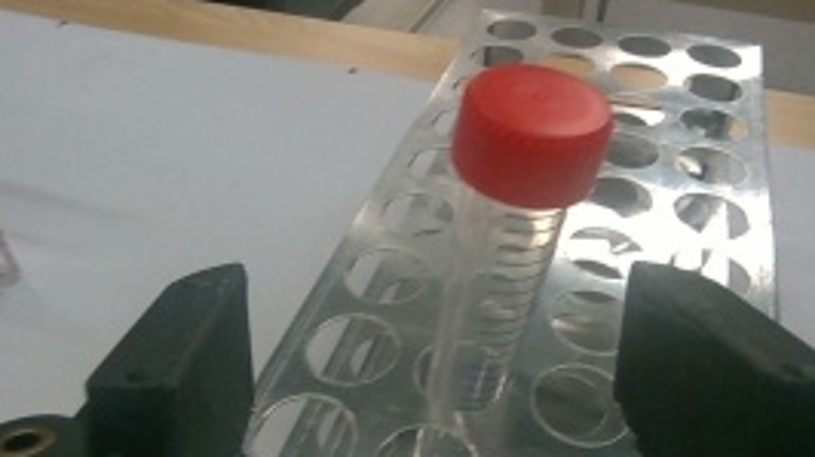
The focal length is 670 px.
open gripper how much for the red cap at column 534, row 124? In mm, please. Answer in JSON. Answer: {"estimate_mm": 19}
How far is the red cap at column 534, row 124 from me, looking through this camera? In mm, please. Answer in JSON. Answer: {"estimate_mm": 86}
